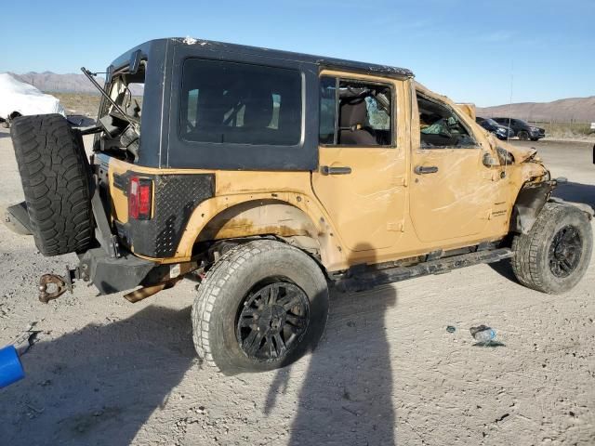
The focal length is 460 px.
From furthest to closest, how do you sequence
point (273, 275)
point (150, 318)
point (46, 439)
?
point (150, 318) → point (273, 275) → point (46, 439)

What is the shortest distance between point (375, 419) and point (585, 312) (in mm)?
2869

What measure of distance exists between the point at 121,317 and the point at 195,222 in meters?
1.69

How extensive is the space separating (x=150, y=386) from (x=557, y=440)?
2.53 meters

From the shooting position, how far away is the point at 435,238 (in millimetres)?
4082

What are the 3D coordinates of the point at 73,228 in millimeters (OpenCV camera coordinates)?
(-1456, 33, 3010)

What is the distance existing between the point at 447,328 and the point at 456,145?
163 centimetres

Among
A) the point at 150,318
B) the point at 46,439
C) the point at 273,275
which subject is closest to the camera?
the point at 46,439

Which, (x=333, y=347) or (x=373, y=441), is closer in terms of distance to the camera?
(x=373, y=441)

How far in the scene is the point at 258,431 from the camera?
8.89 feet

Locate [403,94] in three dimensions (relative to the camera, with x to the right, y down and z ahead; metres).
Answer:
(0.85, -1.03, 3.71)

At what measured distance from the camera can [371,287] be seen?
374 cm

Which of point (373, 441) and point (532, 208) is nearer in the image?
point (373, 441)

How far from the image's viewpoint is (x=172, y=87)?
9.04ft

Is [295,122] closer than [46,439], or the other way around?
[46,439]

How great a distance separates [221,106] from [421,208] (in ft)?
6.21

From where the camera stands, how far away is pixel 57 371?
3.18 meters

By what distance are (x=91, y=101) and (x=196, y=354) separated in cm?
5285

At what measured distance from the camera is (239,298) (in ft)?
9.95

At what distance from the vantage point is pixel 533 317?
436 cm

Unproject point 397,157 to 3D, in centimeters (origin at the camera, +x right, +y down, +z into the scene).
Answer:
(79, -52, 364)

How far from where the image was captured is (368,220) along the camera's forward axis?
11.8 feet

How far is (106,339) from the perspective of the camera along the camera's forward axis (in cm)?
365
